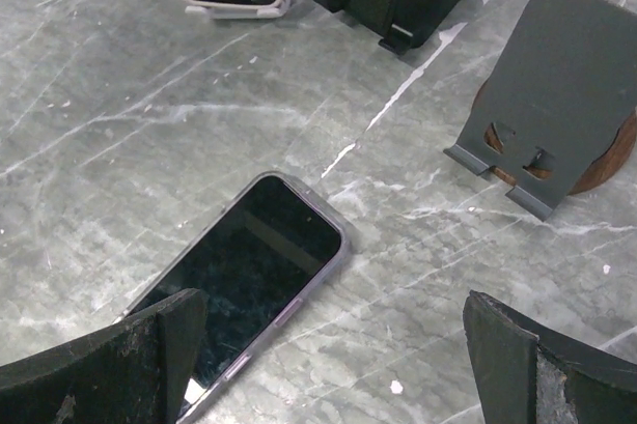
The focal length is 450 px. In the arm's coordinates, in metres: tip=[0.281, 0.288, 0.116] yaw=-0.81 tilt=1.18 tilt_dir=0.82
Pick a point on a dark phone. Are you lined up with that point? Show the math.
Dark phone: pixel (255, 259)
Where the gripper would land, going straight down: (368, 338)
Gap right in the picture: about -0.064 m
Gap up in the picture: about 0.044 m
Picture right, in the arm's axes = (cos(yaw), sin(yaw)) = (cos(-0.81), sin(-0.81)) = (0.689, -0.724)
Picture up, in the arm's axes = (-sin(yaw), cos(yaw)) = (0.724, 0.689)
Move = gap right * picture right + gap up * picture up = -0.064 * (0.689, -0.724) + 0.044 * (0.724, 0.689) = (-0.012, 0.077) m
Target = tip + move = (0.281, 0.288) + (-0.012, 0.077) = (0.269, 0.365) m
Distance to move = sqrt((-0.012)^2 + 0.077^2) = 0.078 m
Lined up (within 0.02 m)? 0.078 >= 0.02, so no
